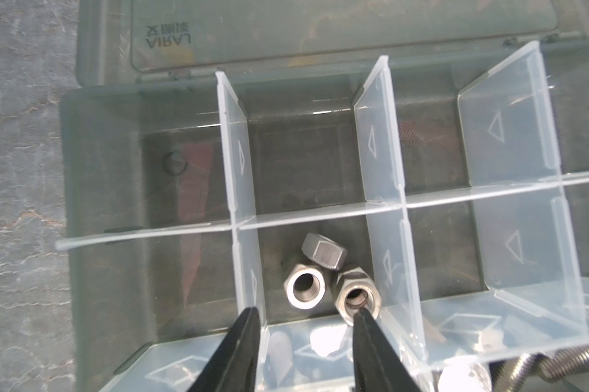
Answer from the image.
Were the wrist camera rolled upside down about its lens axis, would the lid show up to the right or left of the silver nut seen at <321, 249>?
Right.
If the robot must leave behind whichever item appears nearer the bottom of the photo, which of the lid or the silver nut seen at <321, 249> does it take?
The lid.
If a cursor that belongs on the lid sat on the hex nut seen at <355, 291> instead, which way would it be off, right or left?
Right.
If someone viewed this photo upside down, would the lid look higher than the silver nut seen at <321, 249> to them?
No.
